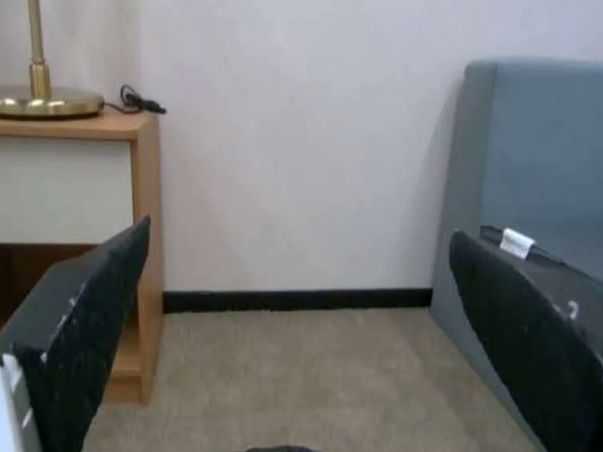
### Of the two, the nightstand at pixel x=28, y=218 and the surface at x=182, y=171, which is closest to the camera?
The nightstand at pixel x=28, y=218.

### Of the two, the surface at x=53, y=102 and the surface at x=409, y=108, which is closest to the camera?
The surface at x=53, y=102.

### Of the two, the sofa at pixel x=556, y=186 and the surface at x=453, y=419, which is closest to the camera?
The surface at x=453, y=419.

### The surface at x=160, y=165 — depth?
98.7 cm.

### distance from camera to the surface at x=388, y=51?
105.9 cm.

